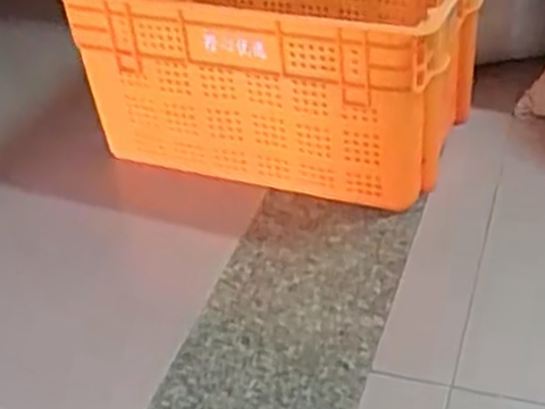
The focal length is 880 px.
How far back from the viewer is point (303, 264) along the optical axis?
1.300 metres

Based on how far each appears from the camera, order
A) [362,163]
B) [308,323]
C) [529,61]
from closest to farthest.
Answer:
[308,323] → [362,163] → [529,61]

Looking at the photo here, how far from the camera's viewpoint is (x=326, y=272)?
1.275 m

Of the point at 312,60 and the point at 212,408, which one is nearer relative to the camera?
the point at 212,408

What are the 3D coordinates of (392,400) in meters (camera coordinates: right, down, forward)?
(0.156, 0.255, 1.145)

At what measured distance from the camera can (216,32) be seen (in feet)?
4.141

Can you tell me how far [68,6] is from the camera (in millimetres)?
1336

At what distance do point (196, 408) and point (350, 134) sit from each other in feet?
1.546

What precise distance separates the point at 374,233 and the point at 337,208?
85 mm

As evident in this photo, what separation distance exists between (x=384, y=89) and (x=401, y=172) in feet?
0.507

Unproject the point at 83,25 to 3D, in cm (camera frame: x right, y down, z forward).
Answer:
(-28.7, -27.2, 135.0)

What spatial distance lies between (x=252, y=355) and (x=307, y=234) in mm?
275

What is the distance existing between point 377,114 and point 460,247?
23.04 inches

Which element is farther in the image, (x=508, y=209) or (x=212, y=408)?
(x=508, y=209)

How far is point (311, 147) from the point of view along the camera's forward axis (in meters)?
1.368

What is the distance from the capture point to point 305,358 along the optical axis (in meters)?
1.147

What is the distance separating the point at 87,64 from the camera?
141.1cm

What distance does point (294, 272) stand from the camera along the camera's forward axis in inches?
50.89

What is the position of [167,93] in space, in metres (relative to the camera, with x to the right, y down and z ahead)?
(-0.164, -0.173, 1.383)

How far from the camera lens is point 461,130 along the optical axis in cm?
167.1

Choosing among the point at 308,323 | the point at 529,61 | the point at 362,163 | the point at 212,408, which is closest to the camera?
the point at 212,408

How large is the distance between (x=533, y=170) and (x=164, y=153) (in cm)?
67.1

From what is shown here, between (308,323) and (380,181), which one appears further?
(380,181)
